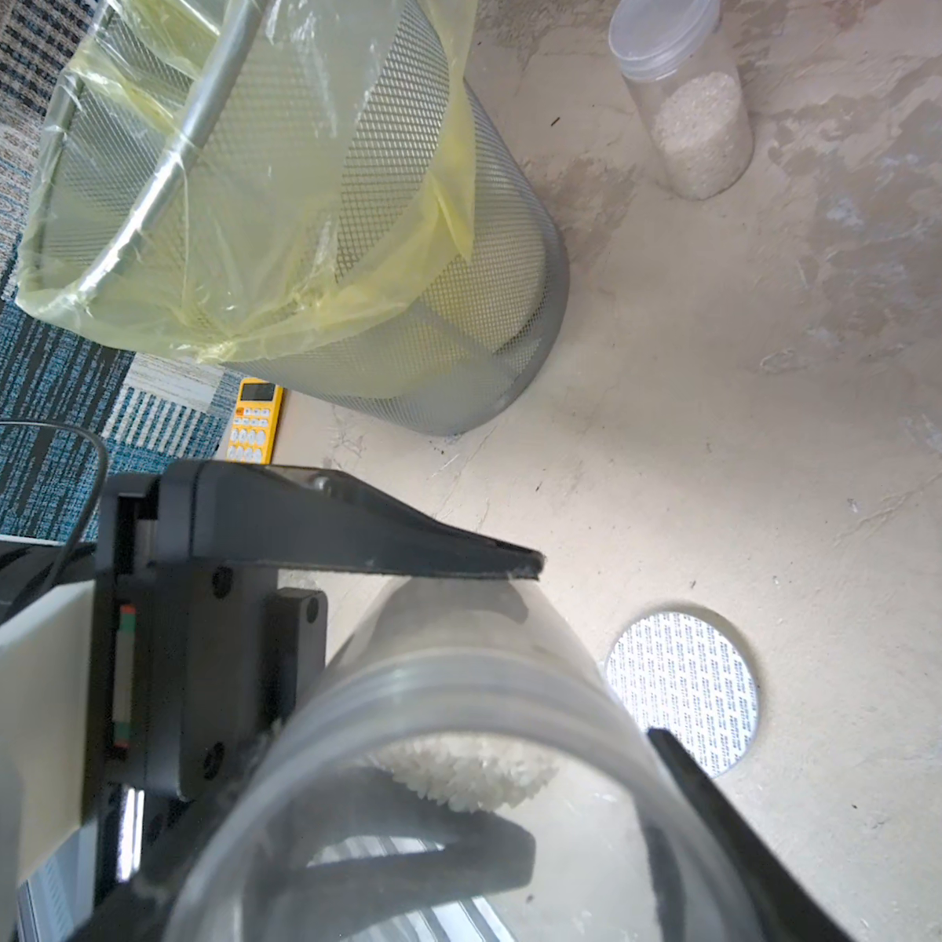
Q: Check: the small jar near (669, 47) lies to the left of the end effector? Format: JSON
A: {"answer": false}
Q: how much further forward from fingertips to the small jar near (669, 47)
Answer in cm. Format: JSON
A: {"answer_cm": 27.4}
